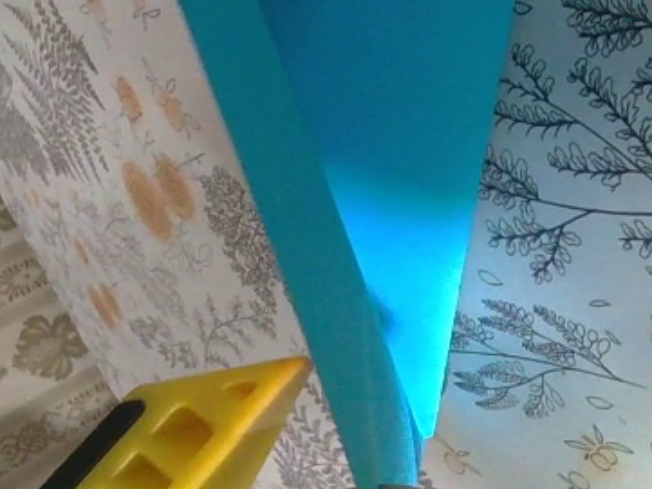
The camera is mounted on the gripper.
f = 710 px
Which has the lower depth value, point (195, 318) or point (618, 358)? Reply in plain English.
Answer: Point (618, 358).
Which has the lower depth value, point (443, 67) or point (103, 17)? Reply in plain English.
Answer: Point (443, 67).
Taking depth into account, what's the distance between point (195, 318) and point (102, 448) in inches? Reply in plain English.
Answer: Estimated: 7.8 inches.
what is distance between point (618, 358) and point (642, 432)
(Unit: inches) Reply in plain English.
Answer: About 0.7 inches apart.
